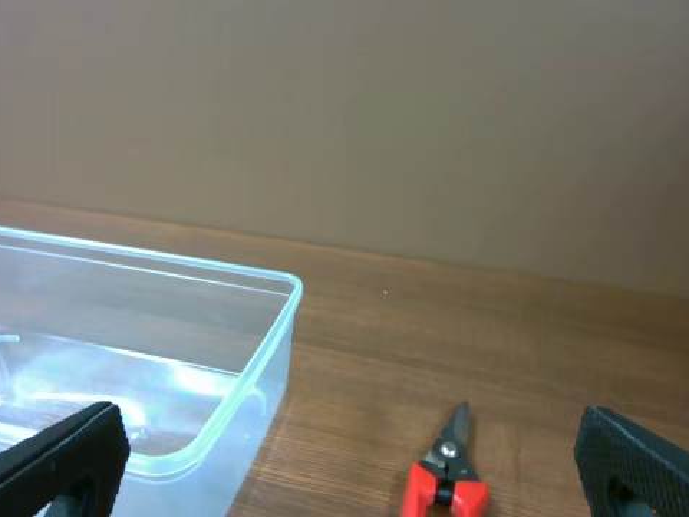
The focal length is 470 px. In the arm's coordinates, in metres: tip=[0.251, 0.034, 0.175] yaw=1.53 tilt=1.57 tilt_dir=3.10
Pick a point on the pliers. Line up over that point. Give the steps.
Pliers: at (445, 483)
Spot straight below the gripper: below the picture
Offset right in the picture ~ 0.071 m
Offset up in the picture ~ 0.137 m
Picture right, in the arm's axes = (cos(yaw), sin(yaw)) = (cos(1.53), sin(1.53)) = (0.041, 0.999)
Picture up, in the arm's axes = (-sin(yaw), cos(yaw)) = (-0.999, 0.041)
Move = offset right * picture right + offset up * picture up = 0.071 * (0.041, 0.999) + 0.137 * (-0.999, 0.041) = (-0.134, 0.077) m
New position = tip + move = (0.251, 0.034) + (-0.134, 0.077) = (0.117, 0.111) m
Length of the move = sqrt((-0.134)**2 + 0.077**2) = 0.155 m
Lined up before the move (within 0.02 m)? 0.155 >= 0.02, so no
